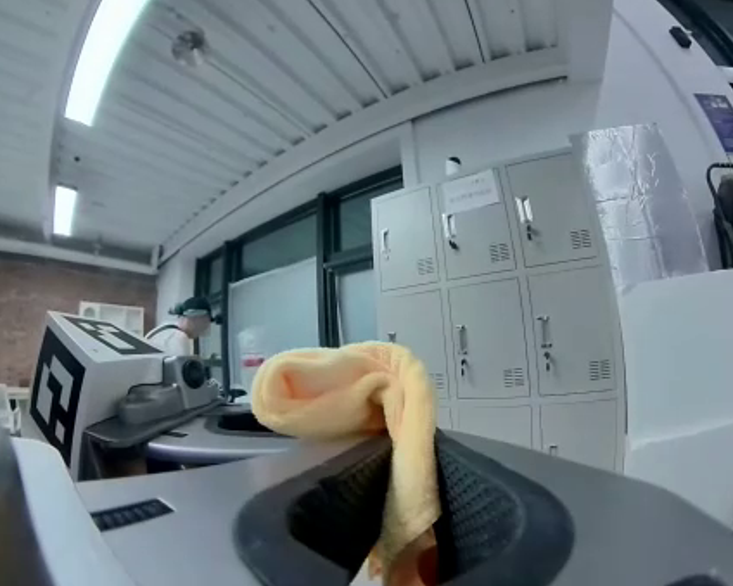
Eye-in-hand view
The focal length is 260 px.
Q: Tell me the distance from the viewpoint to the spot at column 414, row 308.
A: 1051 mm.
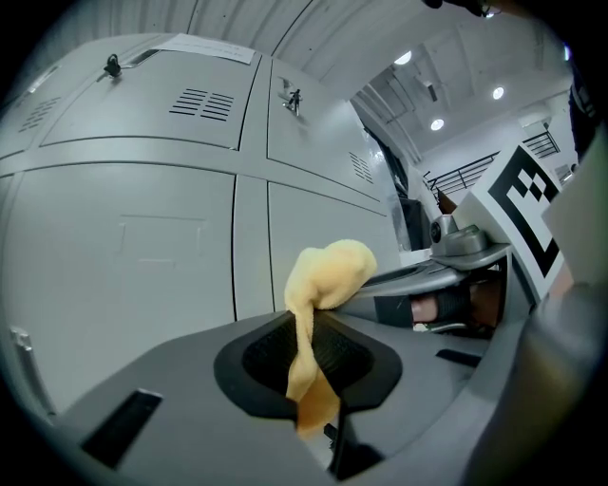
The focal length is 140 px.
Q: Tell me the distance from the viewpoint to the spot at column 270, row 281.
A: 114 mm.
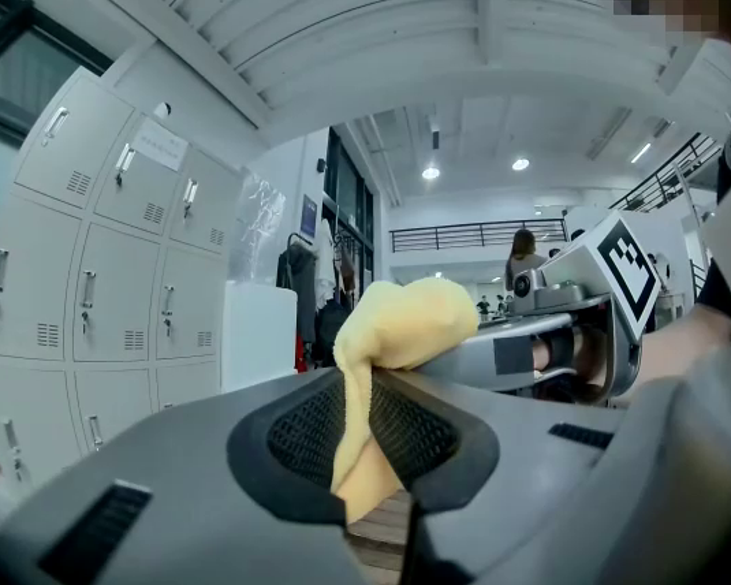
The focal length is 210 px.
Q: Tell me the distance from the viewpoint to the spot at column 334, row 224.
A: 3374 mm.
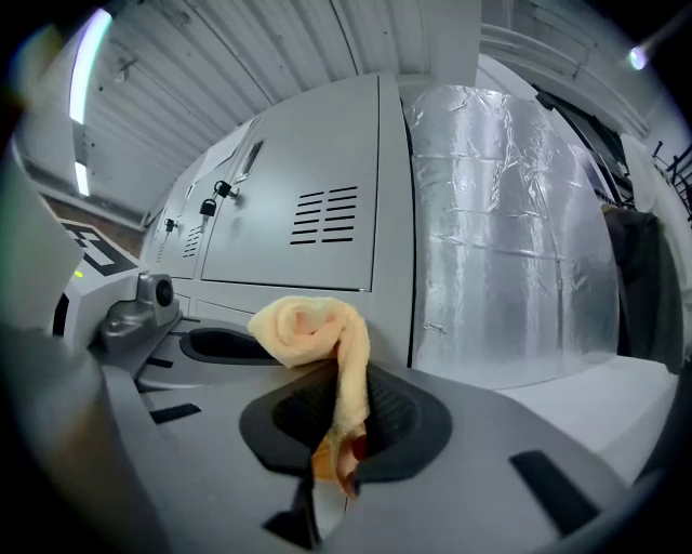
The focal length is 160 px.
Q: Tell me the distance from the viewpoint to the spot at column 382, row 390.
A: 78 mm.
